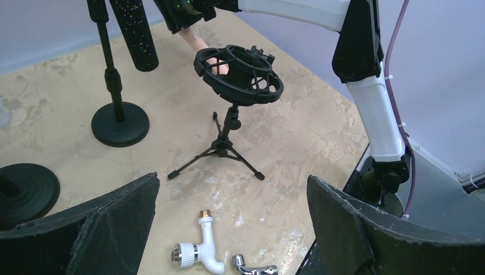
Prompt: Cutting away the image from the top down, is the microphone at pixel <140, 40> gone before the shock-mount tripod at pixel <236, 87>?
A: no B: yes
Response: B

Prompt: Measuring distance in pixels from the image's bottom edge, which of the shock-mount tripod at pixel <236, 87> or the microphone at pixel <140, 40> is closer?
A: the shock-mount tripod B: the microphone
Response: A

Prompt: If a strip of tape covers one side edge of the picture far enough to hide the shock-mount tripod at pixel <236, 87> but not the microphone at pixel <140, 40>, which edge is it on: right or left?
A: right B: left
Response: A

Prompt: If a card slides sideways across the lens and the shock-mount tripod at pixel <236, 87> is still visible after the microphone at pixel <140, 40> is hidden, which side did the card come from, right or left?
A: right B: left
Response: B

